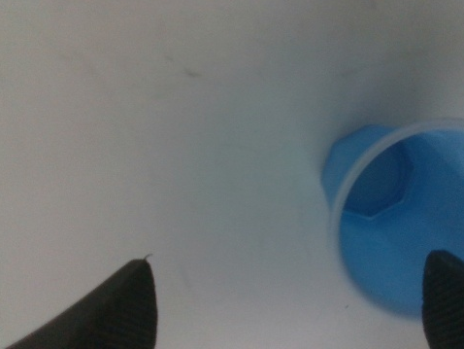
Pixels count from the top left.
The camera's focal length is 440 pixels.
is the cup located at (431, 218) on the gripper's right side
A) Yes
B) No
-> A) Yes
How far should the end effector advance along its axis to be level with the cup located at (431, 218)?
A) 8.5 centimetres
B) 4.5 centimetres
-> A) 8.5 centimetres
